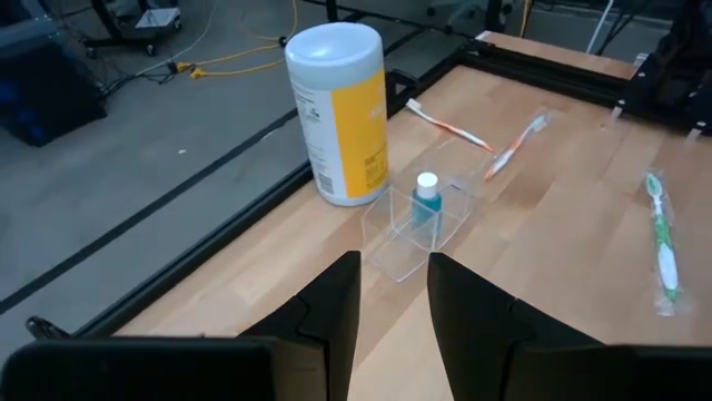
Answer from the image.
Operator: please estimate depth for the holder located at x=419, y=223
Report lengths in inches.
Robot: 16.9
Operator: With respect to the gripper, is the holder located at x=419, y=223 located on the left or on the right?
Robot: right
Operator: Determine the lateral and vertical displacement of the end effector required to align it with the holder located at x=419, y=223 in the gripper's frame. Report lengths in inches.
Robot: right by 2.4 / down by 4.4
